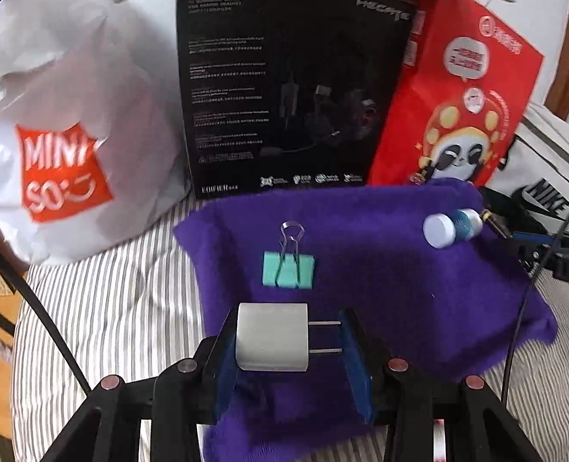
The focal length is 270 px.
**Question:** Is point [109, 116] further back in the scene than point [459, 291]?
(A) Yes
(B) No
**Answer:** B

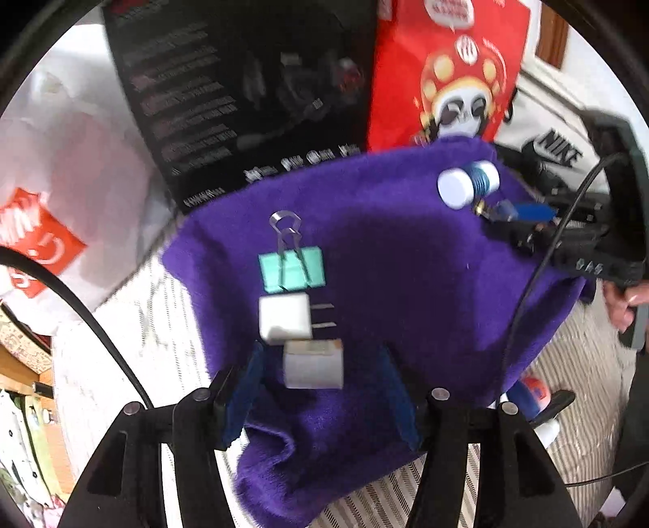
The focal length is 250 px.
**Question:** Is point [387, 434] further back in the scene than point [398, 388]?
(A) Yes
(B) No
**Answer:** A

